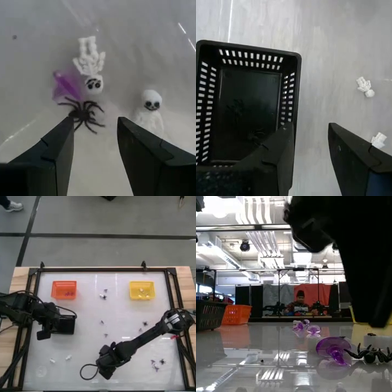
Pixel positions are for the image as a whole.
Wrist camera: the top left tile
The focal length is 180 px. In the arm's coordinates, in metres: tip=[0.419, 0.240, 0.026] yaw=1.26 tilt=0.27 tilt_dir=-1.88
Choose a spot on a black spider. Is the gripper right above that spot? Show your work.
Black spider: pixel (83, 113)
Where the gripper would land: (104, 115)
Error right in the picture ≈ -0.016 m
Error up in the picture ≈ 0.000 m
Picture right, in the arm's axes = (cos(yaw), sin(yaw)) = (cos(1.26), sin(1.26)) = (0.306, 0.952)
Picture up, in the arm's axes = (-sin(yaw), cos(yaw)) = (-0.952, 0.306)
Move = error right · picture right + error up · picture up = -0.016 · (0.306, 0.952) + 0.000 · (-0.952, 0.306) = (-0.005, -0.015) m
Target = tip + move = (0.419, 0.240) + (-0.005, -0.015) = (0.414, 0.225) m
Length of the move = √((-0.005)² + (-0.015)²) = 0.016 m
Lined up (within 0.02 m)? 0.016 < 0.02, so yes
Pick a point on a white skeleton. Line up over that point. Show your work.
White skeleton: pixel (89, 61)
Where the gripper would land: (104, 115)
Error right in the picture ≈ -0.010 m
Error up in the picture ≈ 0.039 m
Picture right, in the arm's axes = (cos(yaw), sin(yaw)) = (cos(1.26), sin(1.26)) = (0.306, 0.952)
Picture up, in the arm's axes = (-sin(yaw), cos(yaw)) = (-0.952, 0.306)
Move = error right · picture right + error up · picture up = -0.010 · (0.306, 0.952) + 0.039 · (-0.952, 0.306) = (-0.040, 0.002) m
Target = tip + move = (0.419, 0.240) + (-0.040, 0.002) = (0.379, 0.242) m
Length of the move = √((-0.040)² + 0.002²) = 0.040 m
Lined up already (within 0.02 m)? 0.040 ≥ 0.02, so no
